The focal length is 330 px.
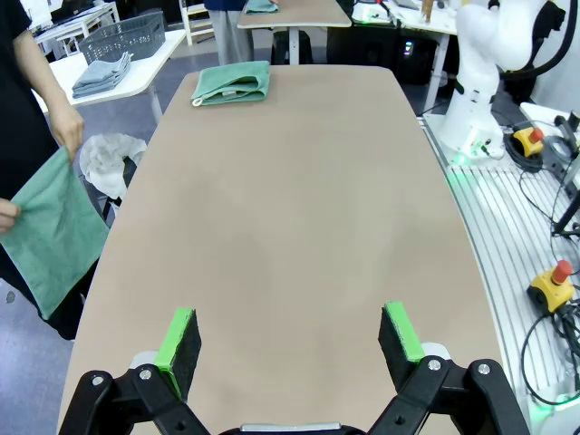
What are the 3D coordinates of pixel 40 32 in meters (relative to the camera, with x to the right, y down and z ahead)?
(-2.551, -1.967, 2.243)

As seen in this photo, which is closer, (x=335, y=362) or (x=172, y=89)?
(x=335, y=362)

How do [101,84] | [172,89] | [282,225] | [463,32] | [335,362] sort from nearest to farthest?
[335,362], [282,225], [463,32], [101,84], [172,89]

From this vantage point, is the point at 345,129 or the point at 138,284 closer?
the point at 138,284

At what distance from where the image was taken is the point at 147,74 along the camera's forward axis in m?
0.926

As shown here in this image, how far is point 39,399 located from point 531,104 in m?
2.436

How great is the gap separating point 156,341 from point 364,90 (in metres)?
0.723

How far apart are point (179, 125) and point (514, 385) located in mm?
870

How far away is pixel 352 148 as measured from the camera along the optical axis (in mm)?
624

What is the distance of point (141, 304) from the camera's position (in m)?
0.426

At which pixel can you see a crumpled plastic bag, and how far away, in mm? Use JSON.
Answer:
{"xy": [110, 158], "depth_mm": 1288}

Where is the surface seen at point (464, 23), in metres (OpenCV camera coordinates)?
(0.419, -0.477, 0.600)

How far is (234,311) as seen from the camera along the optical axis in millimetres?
420

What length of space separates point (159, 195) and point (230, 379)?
0.350m

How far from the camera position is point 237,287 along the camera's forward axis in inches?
17.40

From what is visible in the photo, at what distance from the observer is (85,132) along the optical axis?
2.294 metres

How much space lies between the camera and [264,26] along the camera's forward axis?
1451 millimetres

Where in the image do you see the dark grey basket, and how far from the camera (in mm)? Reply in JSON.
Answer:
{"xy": [126, 36], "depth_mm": 935}

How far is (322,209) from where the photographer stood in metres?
0.525
